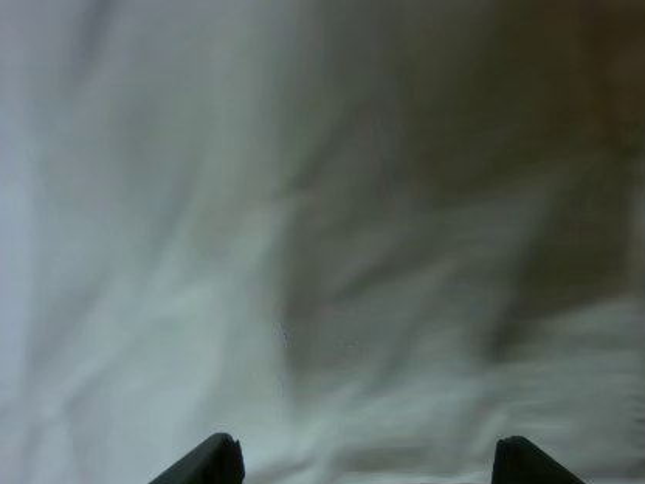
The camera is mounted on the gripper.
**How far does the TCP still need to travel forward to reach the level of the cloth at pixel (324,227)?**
About 4.0 centimetres, forward only.

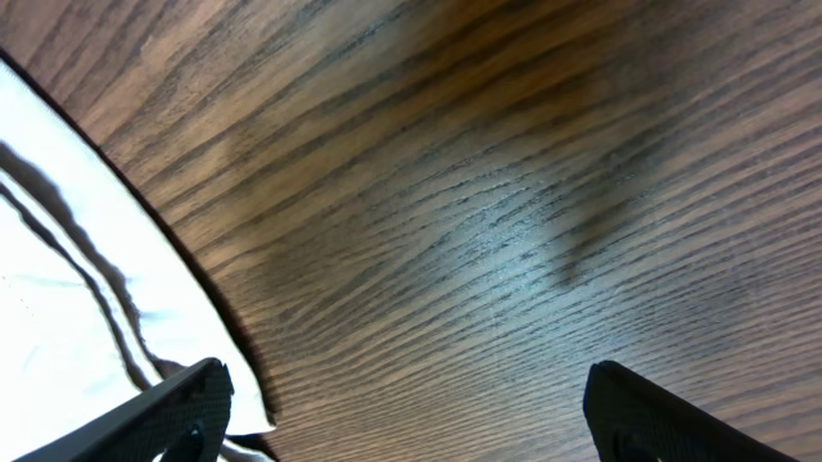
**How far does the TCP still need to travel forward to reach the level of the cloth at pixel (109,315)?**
About 4.2 centimetres, forward only.

